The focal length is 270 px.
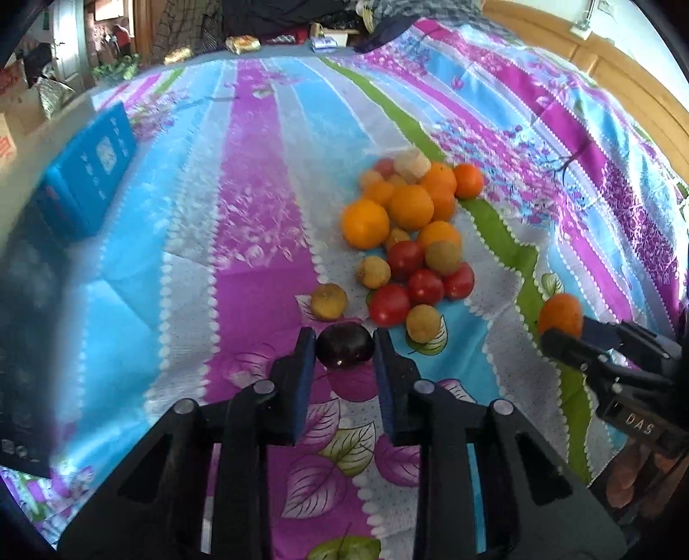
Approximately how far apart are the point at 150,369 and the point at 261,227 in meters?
0.137

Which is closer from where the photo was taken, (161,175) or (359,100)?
(161,175)

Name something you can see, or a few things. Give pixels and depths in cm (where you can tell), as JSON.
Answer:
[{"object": "blue box", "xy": [86, 181]}, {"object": "wooden rail", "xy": [625, 77]}, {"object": "dark purple plum", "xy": [346, 346], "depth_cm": 10.9}, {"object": "striped bedcloth", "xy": [259, 215], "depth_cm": 21.2}]

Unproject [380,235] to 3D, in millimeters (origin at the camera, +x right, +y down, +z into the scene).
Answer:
(30, -28, 195)

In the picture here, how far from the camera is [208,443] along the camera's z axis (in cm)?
6.3

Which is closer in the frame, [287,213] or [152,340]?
[152,340]

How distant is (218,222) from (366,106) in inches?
13.45

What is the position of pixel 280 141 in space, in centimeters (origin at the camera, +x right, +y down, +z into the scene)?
(-7.2, -16.0, 28.8)

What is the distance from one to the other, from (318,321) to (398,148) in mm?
259

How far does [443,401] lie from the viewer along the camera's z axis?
2.72 inches

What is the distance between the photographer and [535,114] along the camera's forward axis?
390 millimetres

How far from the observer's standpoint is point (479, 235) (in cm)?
23.6

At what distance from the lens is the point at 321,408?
0.135m

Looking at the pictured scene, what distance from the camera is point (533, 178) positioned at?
0.349 meters

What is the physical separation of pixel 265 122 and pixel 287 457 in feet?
1.225

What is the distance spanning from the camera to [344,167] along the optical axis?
273mm

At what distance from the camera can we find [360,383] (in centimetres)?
14.6

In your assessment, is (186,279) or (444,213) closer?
(186,279)
